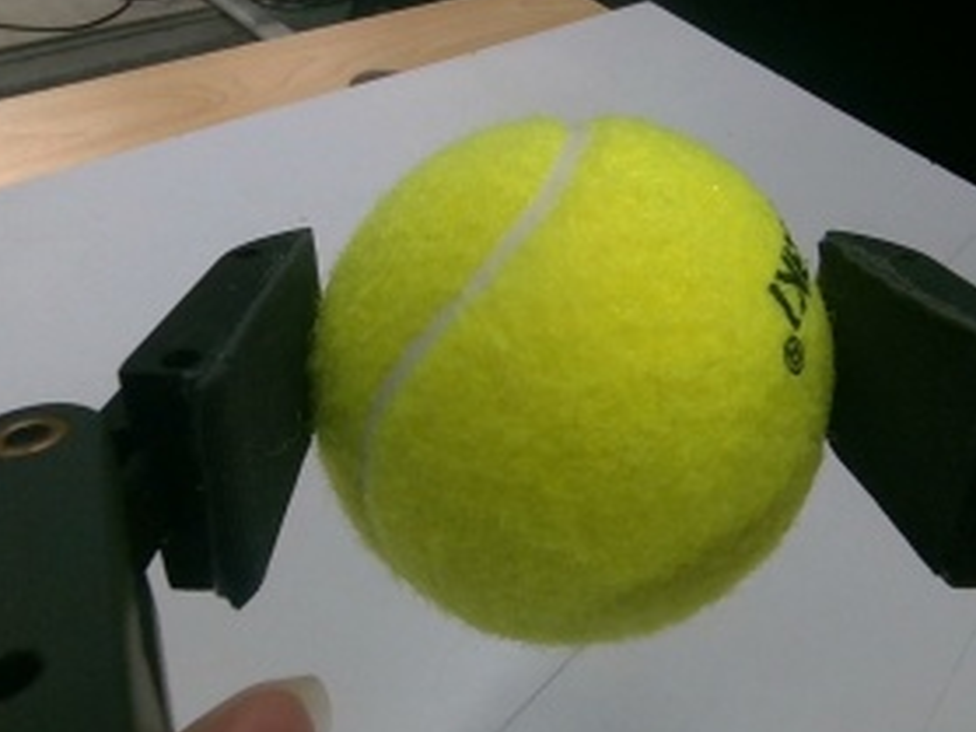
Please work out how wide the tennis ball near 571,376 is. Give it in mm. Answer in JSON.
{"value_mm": 66}

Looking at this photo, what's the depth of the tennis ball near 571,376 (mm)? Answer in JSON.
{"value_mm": 82}

